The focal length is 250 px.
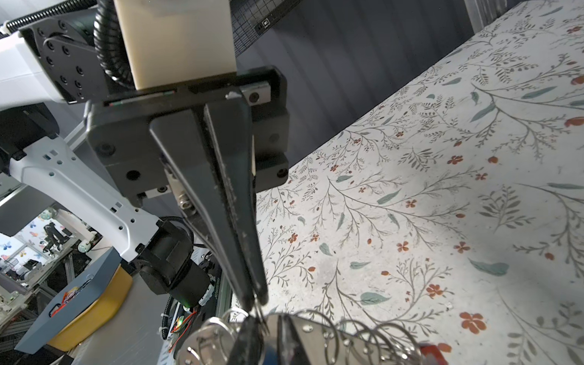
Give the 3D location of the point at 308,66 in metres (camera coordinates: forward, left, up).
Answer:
(0.617, -0.035, 0.261)

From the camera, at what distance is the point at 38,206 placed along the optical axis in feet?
2.613

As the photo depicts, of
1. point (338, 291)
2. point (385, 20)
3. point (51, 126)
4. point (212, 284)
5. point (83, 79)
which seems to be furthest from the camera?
point (385, 20)

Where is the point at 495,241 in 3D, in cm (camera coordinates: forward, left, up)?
(25.1, -18.3, -5.1)

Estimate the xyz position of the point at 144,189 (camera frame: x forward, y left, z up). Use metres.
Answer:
(0.136, 0.083, -0.004)

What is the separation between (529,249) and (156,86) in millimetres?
301

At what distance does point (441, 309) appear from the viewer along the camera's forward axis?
234 mm

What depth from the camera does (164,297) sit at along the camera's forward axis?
546mm

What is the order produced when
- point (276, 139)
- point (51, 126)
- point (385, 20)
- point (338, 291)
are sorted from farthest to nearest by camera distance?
point (385, 20) → point (51, 126) → point (338, 291) → point (276, 139)

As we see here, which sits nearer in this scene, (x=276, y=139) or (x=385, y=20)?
(x=276, y=139)

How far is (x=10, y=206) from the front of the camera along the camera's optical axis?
27.55 inches

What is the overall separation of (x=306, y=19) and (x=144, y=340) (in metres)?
0.712

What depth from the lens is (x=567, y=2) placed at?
0.457 m

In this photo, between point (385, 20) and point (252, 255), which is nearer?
point (252, 255)

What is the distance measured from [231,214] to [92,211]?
14.28 inches

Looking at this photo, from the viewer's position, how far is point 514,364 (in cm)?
18.7

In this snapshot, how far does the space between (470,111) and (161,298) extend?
0.670m

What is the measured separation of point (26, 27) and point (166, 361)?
430mm

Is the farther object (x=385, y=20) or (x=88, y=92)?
(x=385, y=20)

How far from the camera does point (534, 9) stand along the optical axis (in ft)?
1.636

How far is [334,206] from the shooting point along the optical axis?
428 mm

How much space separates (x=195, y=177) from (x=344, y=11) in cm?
62.2

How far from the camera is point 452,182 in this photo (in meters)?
0.325
